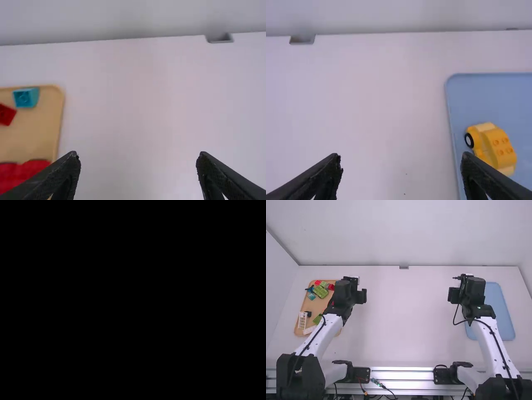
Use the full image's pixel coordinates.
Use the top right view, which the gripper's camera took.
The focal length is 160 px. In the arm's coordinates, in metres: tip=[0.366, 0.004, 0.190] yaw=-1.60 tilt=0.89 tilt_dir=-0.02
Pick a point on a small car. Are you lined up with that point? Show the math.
Small car: at (486, 142)
Spot straight below the gripper: (402, 173)
Error right in the picture ≈ 0.144 m
Error up in the picture ≈ 0.045 m
Picture right, in the arm's axes = (cos(yaw), sin(yaw)) = (cos(-1.60), sin(-1.60)) = (-0.029, -1.000)
Picture up, in the arm's axes = (-sin(yaw), cos(yaw)) = (1.000, -0.029)
Move = error right * picture right + error up * picture up = 0.144 * (-0.029, -1.000) + 0.045 * (1.000, -0.029) = (0.041, -0.145) m
Goal = tip + move = (0.366, 0.004) + (0.041, -0.145) = (0.407, -0.141) m
Distance to move = sqrt(0.041^2 + (-0.145)^2) = 0.151 m
Lined up (within 0.02 m)? 0.151 >= 0.02, so no
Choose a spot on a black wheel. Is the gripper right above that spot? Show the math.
Black wheel: at (469, 140)
Spot straight below the gripper: (402, 173)
Error right in the picture ≈ 0.127 m
Error up in the picture ≈ 0.055 m
Picture right, in the arm's axes = (cos(yaw), sin(yaw)) = (cos(-1.60), sin(-1.60)) = (-0.029, -1.000)
Picture up, in the arm's axes = (-sin(yaw), cos(yaw)) = (1.000, -0.029)
Move = error right * picture right + error up * picture up = 0.127 * (-0.029, -1.000) + 0.055 * (1.000, -0.029) = (0.051, -0.129) m
Goal = tip + move = (0.366, 0.004) + (0.051, -0.129) = (0.417, -0.125) m
Distance to move = sqrt(0.051^2 + (-0.129)^2) = 0.139 m
Lined up (within 0.02 m)? 0.139 >= 0.02, so no
